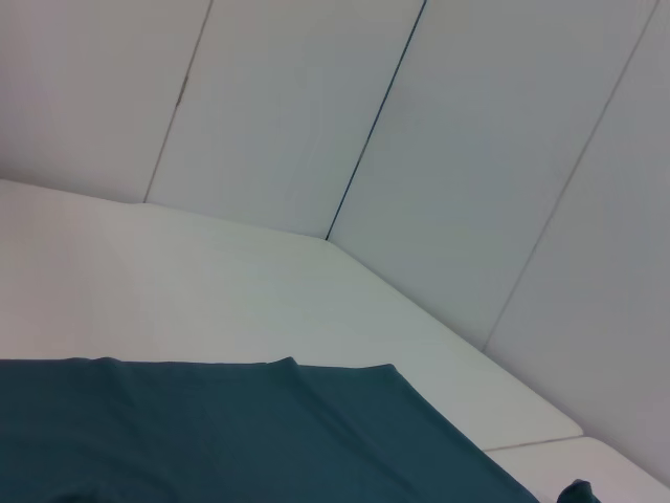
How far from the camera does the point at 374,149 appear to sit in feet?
3.90

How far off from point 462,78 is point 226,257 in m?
0.50

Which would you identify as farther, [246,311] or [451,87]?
[451,87]

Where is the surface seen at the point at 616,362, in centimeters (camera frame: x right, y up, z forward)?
(37.9, -14.0, 84.8)

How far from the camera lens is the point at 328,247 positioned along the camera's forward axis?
118.5 cm

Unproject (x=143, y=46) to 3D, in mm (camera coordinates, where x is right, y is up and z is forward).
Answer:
(-250, 284, 870)

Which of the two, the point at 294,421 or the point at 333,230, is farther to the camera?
the point at 333,230

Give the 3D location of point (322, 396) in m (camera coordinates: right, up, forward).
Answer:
(-0.005, -0.135, 0.612)

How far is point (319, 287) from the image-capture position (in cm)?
94.2

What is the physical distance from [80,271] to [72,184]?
273 mm

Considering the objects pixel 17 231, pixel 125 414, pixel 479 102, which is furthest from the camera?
pixel 479 102

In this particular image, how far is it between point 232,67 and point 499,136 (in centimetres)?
42.6

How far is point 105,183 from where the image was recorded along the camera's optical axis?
92.0cm

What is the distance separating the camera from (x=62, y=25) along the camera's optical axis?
0.80 metres

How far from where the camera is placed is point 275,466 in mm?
478

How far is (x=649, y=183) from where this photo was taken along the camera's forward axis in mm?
845

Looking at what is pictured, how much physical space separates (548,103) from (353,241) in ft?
1.39

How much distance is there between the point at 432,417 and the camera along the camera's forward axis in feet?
2.19

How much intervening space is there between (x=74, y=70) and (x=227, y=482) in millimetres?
614

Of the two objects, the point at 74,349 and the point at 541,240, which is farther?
the point at 541,240

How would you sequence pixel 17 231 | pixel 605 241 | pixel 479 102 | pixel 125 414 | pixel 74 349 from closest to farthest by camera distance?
pixel 125 414, pixel 74 349, pixel 17 231, pixel 605 241, pixel 479 102

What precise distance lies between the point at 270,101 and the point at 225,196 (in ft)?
0.56

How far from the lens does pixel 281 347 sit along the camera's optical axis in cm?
69.3
